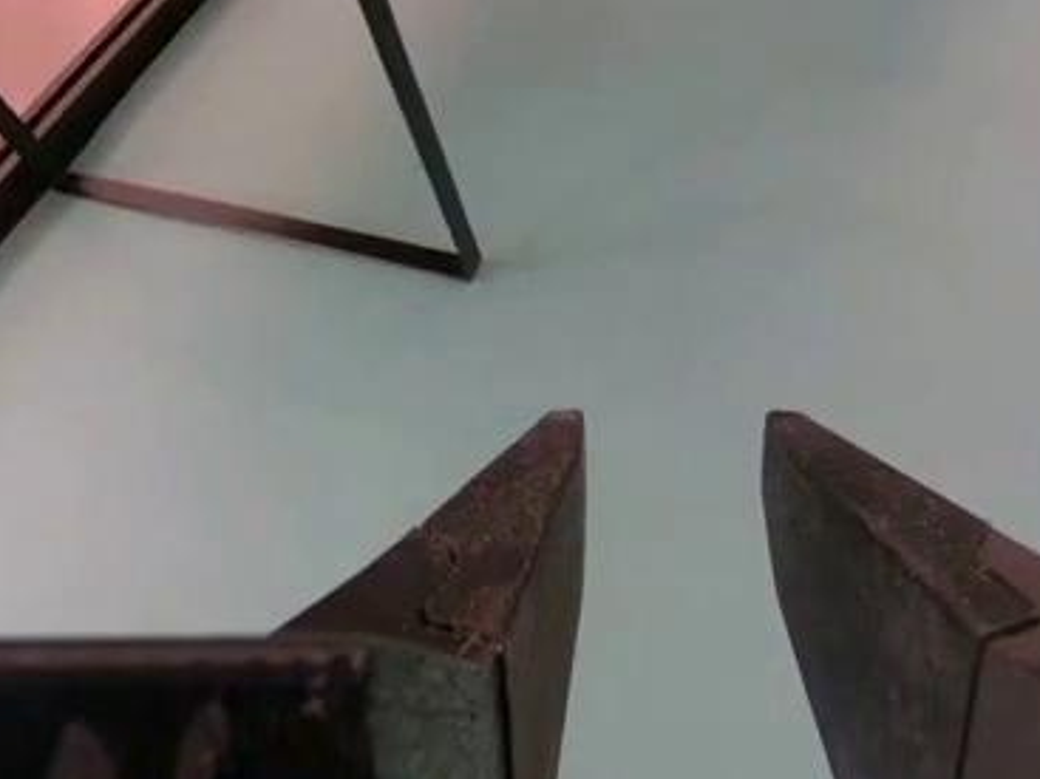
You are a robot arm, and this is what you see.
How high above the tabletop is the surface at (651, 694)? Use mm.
0 millimeters

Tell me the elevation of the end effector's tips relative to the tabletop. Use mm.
171 millimeters

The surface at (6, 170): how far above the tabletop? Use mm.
16 millimeters

